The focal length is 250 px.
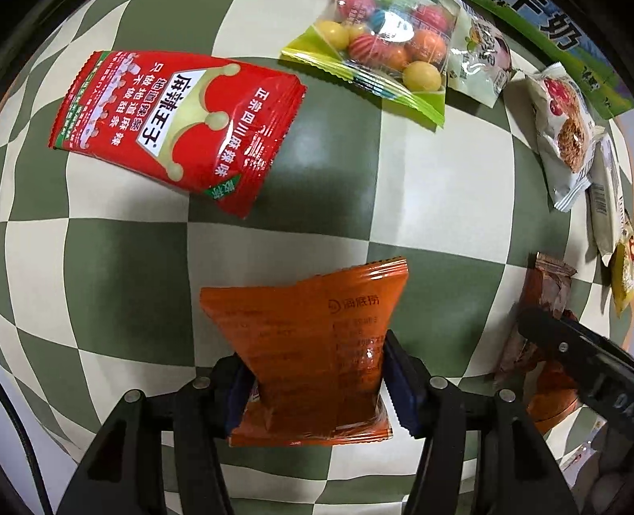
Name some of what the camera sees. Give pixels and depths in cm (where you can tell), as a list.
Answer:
- big red packet [174,129]
- orange snack packet [311,338]: 8.0 cm

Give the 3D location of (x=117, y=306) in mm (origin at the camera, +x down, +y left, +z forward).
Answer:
(25, 108, 101)

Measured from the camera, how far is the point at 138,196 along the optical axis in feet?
0.306

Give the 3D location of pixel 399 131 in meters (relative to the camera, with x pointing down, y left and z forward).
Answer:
(-0.056, -0.037, 0.096)

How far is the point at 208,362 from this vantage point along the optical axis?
0.113 metres

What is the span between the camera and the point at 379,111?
0.095m

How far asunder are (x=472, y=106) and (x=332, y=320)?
0.433 feet

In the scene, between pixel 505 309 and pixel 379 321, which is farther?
pixel 505 309

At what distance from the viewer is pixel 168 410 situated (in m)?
0.058

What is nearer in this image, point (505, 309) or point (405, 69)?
point (405, 69)

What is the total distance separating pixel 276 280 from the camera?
0.344 feet

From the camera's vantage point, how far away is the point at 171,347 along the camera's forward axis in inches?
4.31

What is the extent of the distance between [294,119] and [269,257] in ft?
0.196

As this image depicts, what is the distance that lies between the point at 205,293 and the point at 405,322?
9.1 cm

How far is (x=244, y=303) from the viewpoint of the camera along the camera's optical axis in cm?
8.1

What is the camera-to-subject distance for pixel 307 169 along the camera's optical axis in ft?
0.318
